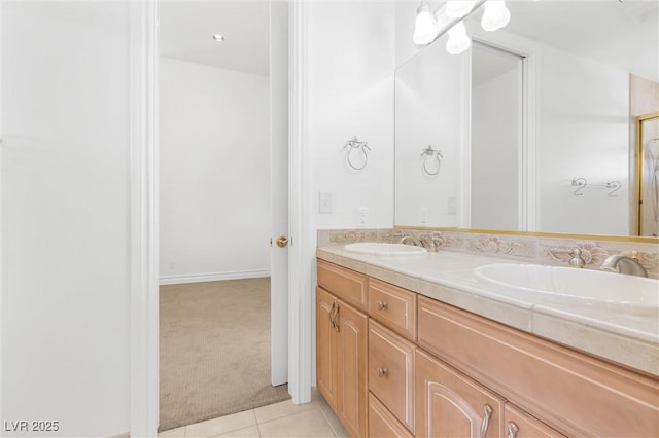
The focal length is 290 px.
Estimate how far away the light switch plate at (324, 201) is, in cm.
171.0
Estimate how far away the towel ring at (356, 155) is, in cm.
180.5
